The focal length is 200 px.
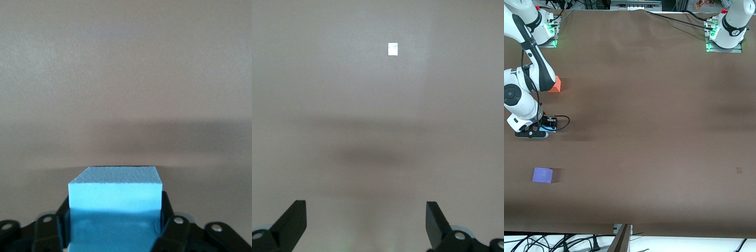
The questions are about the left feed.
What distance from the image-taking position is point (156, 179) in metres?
0.14

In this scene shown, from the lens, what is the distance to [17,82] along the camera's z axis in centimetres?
17.7

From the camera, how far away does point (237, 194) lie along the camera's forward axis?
0.19 meters

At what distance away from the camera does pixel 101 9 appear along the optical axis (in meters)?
0.17

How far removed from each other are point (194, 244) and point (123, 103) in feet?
0.38

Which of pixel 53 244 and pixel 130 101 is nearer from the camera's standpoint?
pixel 53 244

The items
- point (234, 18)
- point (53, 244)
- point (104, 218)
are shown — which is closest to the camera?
point (53, 244)

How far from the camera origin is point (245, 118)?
7.03 inches

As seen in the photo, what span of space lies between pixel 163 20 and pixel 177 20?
1.2cm

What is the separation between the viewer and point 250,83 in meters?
0.17

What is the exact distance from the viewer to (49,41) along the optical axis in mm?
172

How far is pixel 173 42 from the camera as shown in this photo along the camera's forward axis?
171mm

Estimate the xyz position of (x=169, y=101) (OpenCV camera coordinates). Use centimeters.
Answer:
(3.8, -2.2, 17.7)

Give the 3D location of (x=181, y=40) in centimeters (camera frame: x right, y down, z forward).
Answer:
(4.8, -7.3, 17.1)

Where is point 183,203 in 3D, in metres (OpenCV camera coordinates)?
(0.055, 0.074, 0.190)

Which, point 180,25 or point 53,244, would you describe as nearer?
point 53,244

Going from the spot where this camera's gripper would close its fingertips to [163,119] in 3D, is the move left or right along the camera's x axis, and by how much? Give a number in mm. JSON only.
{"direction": "right", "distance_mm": 38}

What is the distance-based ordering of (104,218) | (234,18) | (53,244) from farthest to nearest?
1. (234,18)
2. (104,218)
3. (53,244)

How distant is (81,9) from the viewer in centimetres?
16.9

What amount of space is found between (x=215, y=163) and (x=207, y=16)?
0.13m

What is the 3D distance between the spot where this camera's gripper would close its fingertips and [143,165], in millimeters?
38

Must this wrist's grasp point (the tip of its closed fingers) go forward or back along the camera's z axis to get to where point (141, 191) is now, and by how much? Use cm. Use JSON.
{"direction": "back", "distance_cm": 3.5}

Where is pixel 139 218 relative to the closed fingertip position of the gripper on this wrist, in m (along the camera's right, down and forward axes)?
(0.013, -0.001, -0.034)

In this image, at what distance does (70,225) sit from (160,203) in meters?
0.06

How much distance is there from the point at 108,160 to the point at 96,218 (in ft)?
0.20

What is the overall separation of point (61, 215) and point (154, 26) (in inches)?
6.23

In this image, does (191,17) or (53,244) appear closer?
(53,244)
